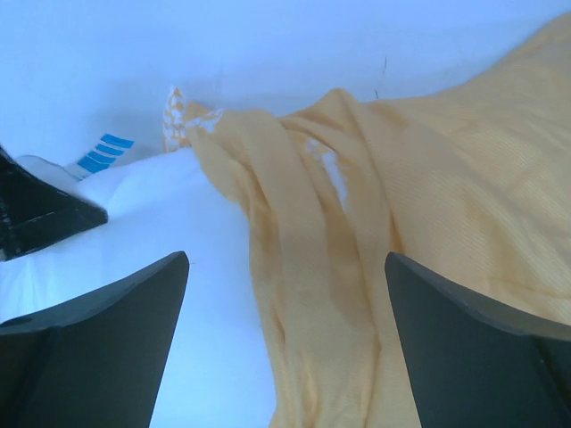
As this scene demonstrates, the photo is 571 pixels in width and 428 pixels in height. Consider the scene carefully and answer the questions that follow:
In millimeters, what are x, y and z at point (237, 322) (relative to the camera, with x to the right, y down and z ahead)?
(-37, 80, 260)

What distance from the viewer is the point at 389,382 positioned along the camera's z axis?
22.6 centimetres

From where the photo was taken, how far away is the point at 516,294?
21.2 cm

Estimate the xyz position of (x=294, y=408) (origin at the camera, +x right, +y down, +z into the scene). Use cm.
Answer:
(0.6, 12.9, 23.1)

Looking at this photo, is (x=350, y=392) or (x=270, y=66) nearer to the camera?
(x=350, y=392)

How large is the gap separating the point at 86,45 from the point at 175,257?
55.9cm

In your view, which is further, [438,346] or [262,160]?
[262,160]

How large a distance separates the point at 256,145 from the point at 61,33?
0.48 m

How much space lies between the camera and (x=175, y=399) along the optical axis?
0.863 ft

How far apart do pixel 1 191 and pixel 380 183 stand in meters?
0.26

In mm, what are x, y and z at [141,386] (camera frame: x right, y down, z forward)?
(-44, 52, 105)

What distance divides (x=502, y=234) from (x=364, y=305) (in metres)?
0.10

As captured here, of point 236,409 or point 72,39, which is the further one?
point 72,39

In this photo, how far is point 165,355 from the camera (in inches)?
4.94

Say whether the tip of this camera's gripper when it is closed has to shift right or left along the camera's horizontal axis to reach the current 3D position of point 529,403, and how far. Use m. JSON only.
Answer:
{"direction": "right", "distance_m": 0.046}

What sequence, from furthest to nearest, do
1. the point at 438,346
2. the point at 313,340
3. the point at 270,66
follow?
the point at 270,66, the point at 313,340, the point at 438,346

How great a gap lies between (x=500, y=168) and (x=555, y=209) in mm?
46

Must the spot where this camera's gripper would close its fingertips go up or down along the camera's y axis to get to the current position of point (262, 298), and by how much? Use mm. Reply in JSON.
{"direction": "down", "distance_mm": 39}

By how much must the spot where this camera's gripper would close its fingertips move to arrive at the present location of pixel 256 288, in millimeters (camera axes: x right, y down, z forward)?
(-20, 33, 94)

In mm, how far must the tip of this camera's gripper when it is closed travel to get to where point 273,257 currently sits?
97

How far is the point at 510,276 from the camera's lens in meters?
0.21

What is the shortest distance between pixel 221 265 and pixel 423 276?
185 millimetres

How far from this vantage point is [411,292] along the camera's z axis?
0.387 ft

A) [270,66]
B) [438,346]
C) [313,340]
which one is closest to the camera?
[438,346]

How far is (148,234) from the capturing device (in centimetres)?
29.2

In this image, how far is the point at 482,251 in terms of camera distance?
0.21 meters

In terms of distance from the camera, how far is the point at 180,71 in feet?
1.69
